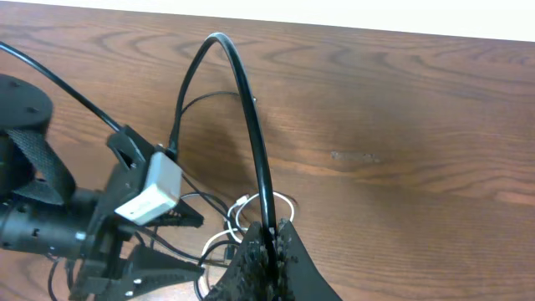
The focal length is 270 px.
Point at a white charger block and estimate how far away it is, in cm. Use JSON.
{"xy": [156, 200], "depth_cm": 19.3}
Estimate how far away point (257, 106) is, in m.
0.530
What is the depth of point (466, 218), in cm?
42.9
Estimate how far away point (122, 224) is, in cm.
21.8
